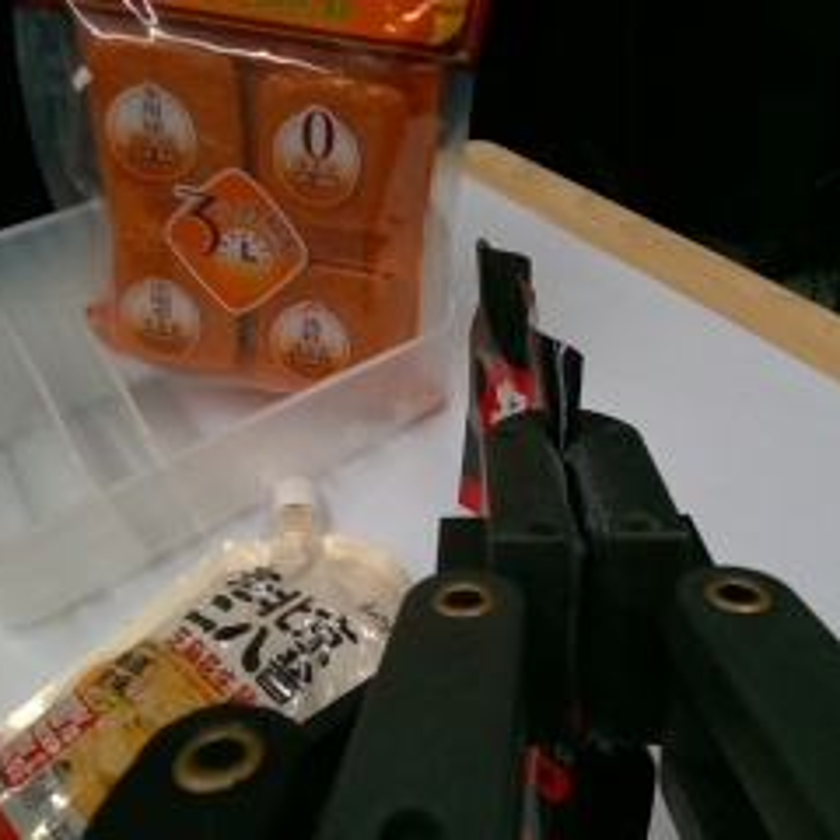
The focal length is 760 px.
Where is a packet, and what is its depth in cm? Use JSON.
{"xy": [253, 124], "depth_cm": 30.0}
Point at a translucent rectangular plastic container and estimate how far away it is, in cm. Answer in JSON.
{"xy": [36, 460], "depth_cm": 35.5}
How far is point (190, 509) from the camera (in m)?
0.298
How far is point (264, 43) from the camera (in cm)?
28.8
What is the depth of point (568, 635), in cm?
7.8
